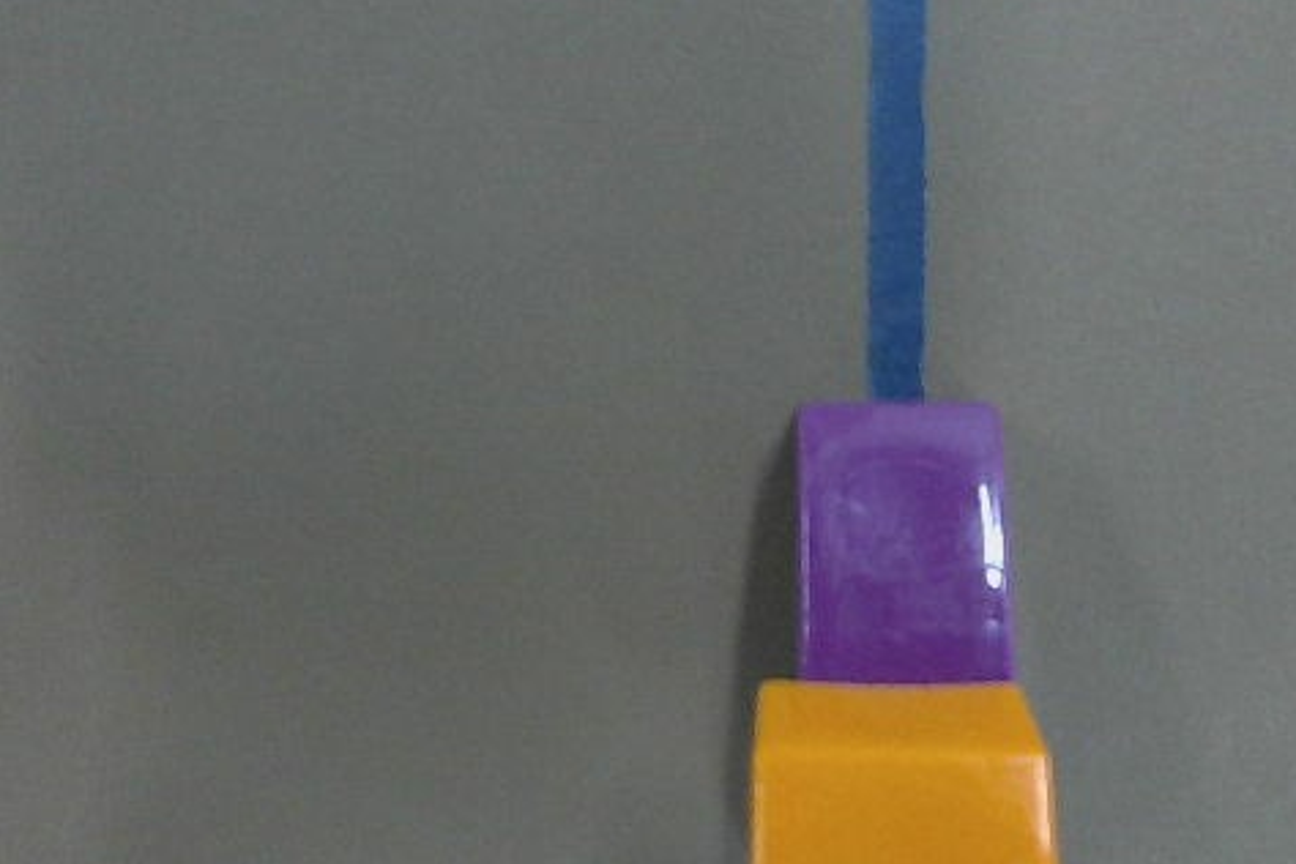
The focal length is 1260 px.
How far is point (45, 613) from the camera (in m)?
0.215
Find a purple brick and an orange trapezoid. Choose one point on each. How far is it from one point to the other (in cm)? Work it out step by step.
Purple brick: at (900, 540), depth ≈ 18.9 cm
Orange trapezoid: at (895, 857), depth ≈ 13.4 cm
Difference in the image plane ≈ 2.7 cm
Depth difference = 18.9 − 13.4 = 5.5 cm
Distance = √(difference in the image plane² + depth difference²) = √(2.7² + 5.5²) = 6.1 cm
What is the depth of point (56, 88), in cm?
21.3
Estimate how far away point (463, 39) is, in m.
0.213
